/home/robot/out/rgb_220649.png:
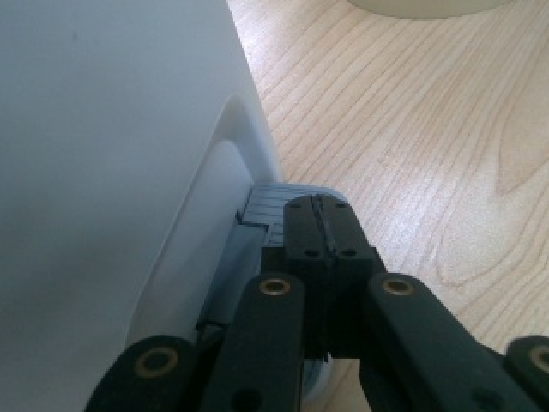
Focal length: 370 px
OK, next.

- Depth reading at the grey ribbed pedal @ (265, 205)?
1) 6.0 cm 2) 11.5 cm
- 2
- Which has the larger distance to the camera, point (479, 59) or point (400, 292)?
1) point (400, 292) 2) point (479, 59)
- 2
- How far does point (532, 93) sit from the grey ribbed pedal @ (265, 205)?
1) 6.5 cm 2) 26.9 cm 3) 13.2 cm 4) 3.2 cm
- 3
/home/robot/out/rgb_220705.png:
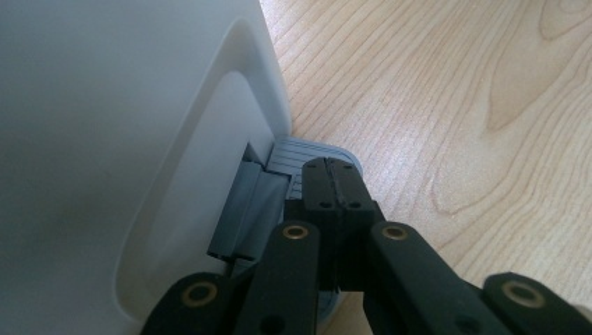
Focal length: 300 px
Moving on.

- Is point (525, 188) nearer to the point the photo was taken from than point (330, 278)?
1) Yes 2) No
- 2
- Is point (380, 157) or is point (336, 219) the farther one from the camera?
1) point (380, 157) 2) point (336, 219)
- 1
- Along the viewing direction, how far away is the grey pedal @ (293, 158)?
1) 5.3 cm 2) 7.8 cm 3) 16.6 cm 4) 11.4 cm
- 4
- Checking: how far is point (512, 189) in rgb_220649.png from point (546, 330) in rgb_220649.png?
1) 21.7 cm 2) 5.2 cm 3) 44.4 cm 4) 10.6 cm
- 2
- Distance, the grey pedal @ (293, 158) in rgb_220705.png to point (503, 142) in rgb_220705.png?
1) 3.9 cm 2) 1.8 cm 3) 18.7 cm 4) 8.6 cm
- 4
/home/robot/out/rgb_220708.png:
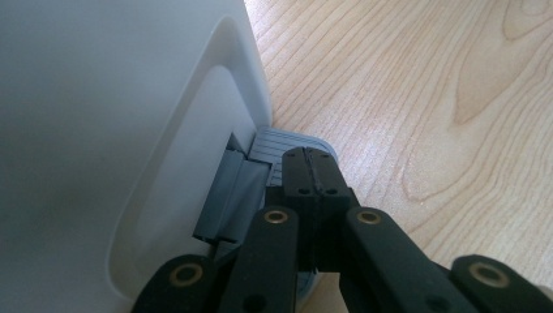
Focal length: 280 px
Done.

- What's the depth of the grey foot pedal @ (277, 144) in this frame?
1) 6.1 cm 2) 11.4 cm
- 2
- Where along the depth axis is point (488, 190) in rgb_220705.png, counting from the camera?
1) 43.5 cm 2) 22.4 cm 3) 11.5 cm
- 3
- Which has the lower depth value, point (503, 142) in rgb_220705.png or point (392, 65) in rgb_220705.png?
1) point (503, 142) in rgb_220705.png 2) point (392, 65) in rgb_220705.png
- 1
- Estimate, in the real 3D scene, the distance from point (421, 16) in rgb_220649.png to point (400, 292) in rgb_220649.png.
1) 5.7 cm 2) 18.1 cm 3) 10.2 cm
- 2
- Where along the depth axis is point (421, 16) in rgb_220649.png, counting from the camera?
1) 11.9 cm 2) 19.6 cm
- 2
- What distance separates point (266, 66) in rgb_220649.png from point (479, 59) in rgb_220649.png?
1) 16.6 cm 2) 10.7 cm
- 2
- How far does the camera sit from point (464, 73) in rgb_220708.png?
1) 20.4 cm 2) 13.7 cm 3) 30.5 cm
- 2
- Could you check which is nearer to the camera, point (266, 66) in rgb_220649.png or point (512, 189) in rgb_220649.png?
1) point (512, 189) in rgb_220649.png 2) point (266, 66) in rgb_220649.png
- 1
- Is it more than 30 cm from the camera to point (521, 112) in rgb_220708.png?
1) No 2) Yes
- 1
